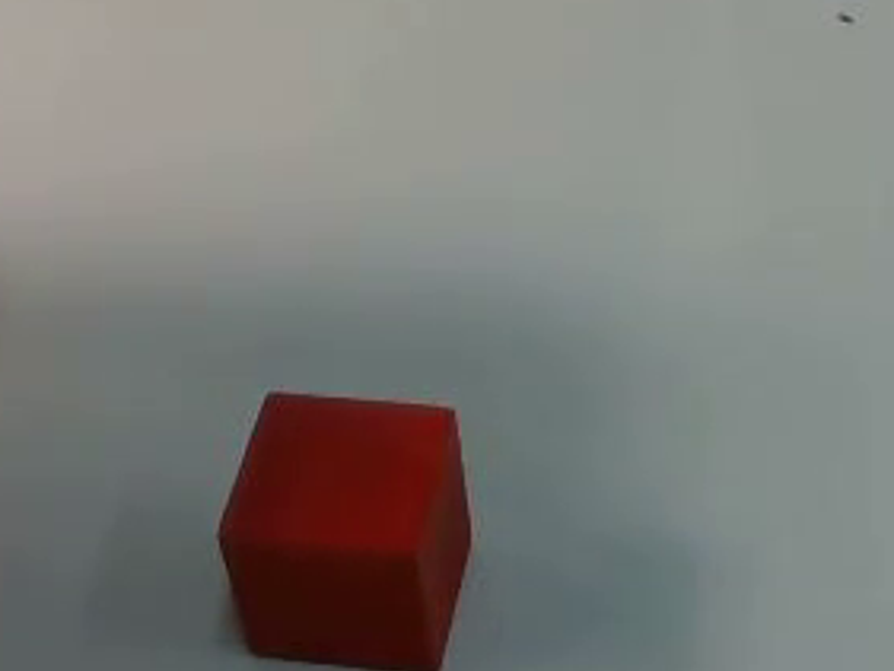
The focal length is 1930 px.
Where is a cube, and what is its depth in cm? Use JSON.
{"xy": [348, 519], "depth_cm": 45.4}
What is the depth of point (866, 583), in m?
0.494
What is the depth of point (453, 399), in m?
0.550
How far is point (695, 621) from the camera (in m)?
0.489
